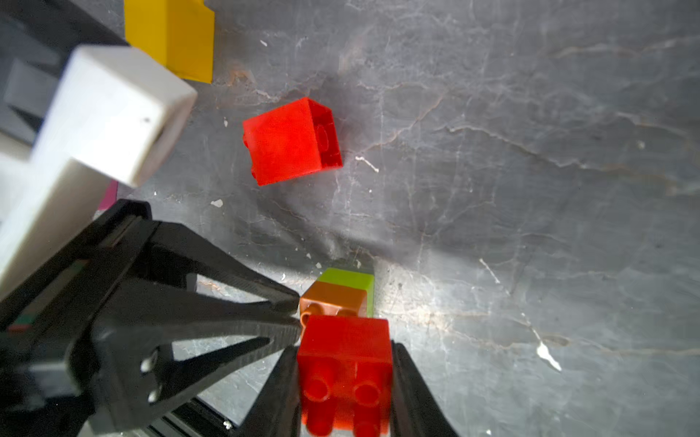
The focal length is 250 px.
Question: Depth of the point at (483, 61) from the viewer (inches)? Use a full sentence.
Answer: In this image, the depth of the point at (483, 61) is roughly 4.4 inches.

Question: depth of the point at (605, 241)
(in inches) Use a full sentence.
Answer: Measured from the camera, the point at (605, 241) is 4.4 inches away.

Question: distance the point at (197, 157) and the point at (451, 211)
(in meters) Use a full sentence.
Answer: The segment joining the point at (197, 157) and the point at (451, 211) has a length of 0.176 meters.

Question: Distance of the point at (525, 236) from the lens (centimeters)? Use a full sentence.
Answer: The camera is separated from the point at (525, 236) by 12.1 centimeters.

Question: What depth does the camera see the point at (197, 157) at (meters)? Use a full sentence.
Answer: Along the camera's viewing axis, the point at (197, 157) is 0.179 meters out.

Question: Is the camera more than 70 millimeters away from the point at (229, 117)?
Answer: yes

